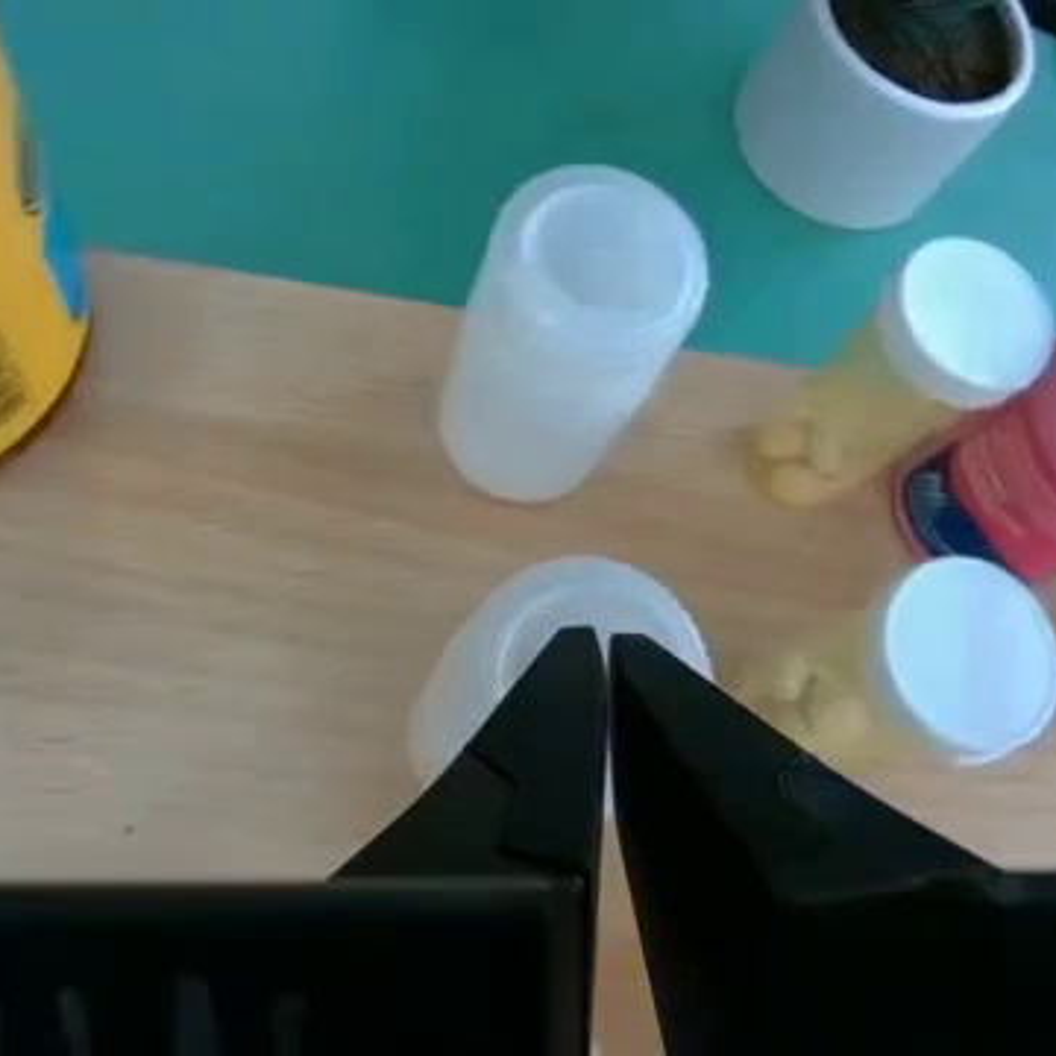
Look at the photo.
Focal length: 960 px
[INFO] the small white bottle at pixel (585,303) grip opening (metres): 0.030
[INFO] the small white bottle at pixel (585,303) observed depth (metres): 0.132
